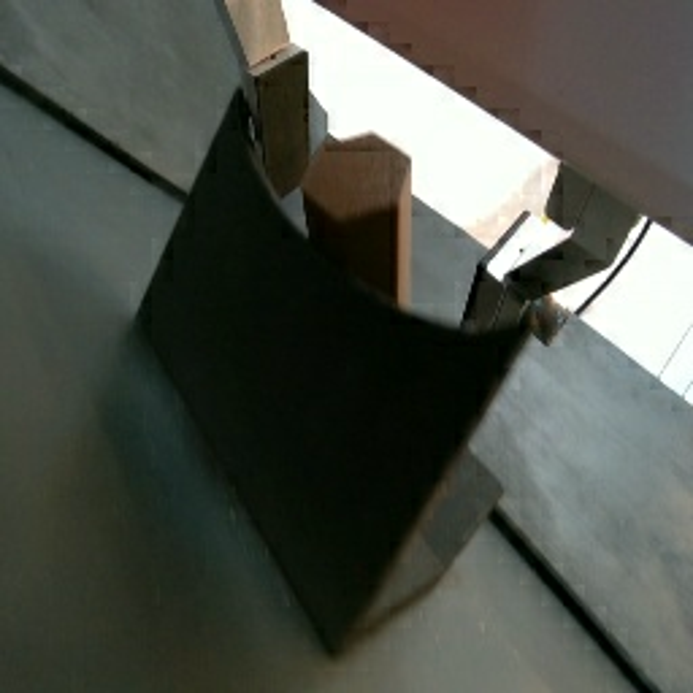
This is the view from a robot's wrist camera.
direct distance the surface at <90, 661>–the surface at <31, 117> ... 28.5 centimeters.
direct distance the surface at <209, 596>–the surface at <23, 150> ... 21.2 centimeters.
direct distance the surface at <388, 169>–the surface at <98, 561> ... 9.9 centimeters.
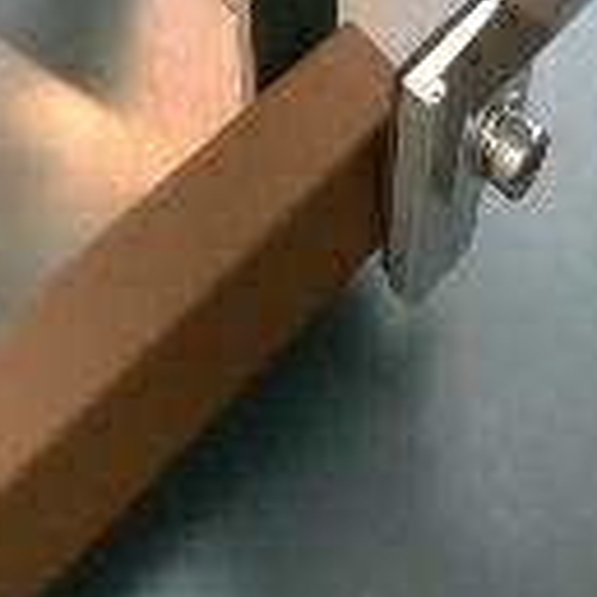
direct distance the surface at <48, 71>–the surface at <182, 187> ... 8.5 centimeters.
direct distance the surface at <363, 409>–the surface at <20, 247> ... 8.1 centimeters.
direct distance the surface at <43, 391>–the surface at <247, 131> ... 4.7 centimeters.
